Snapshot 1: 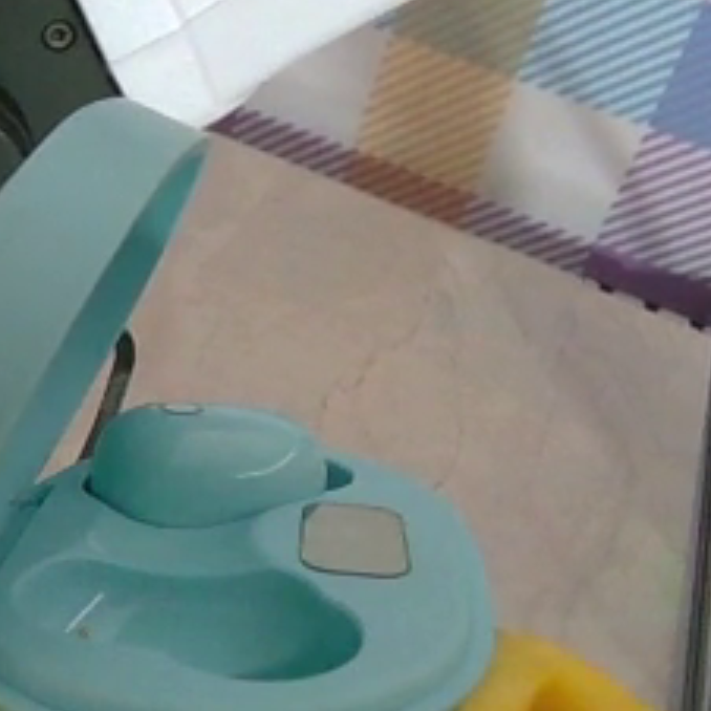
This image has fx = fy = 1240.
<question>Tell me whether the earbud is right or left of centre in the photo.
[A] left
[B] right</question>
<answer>A</answer>
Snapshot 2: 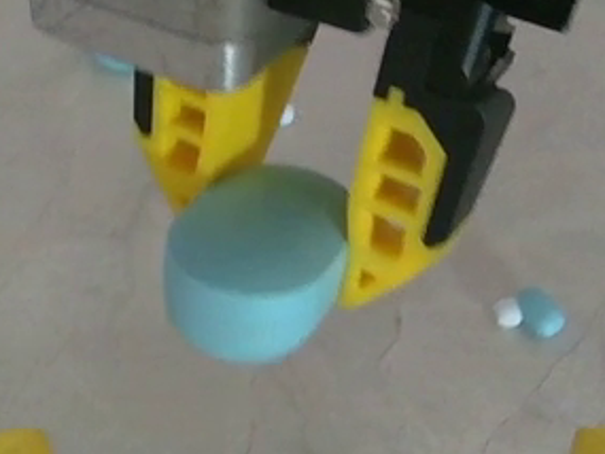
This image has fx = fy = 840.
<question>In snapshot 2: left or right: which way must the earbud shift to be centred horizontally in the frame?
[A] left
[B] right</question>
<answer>A</answer>
